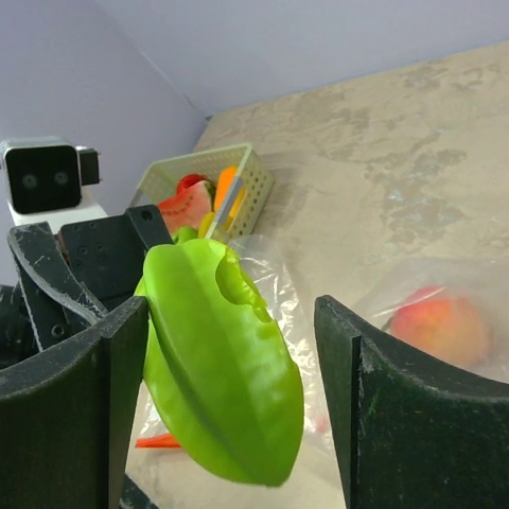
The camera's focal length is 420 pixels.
straight-line distance the green pepper @ (222, 375) to the red-peach fake fruit @ (436, 320): 26.7 cm.
the green pepper @ (222, 375) width across: 5.0 cm.
the red-peach fake fruit-the green pepper @ (222, 375) closer to camera: The green pepper.
the green pepper @ (222, 375) measured length: 9.4 cm.
